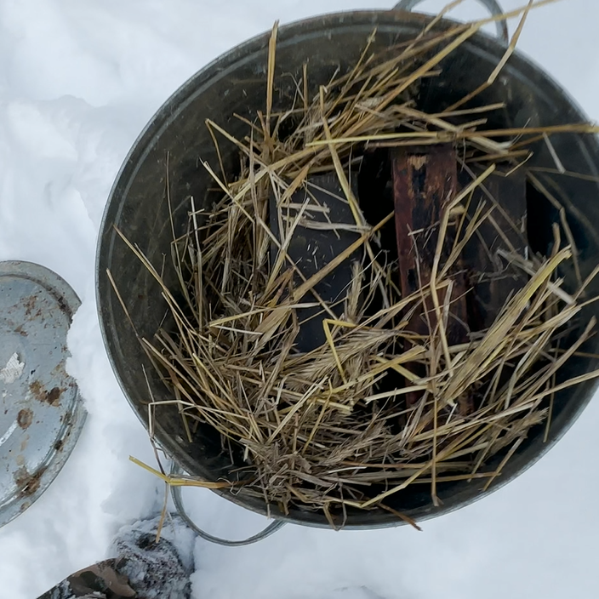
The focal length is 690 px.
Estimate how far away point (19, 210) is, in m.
0.739
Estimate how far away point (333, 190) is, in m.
0.546
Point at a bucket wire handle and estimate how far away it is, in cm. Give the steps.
Pixel: (208, 535)
Opposite edges: (172, 498), (261, 540)
Size in pixels = √((261 - 172)² + (540 - 498)²) = 98 px
True size ≈ 8.0 cm
Depth = focal length · true size / size in pixels = 690 · 8.0 / 98 = 56.3 cm
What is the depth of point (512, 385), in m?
0.519
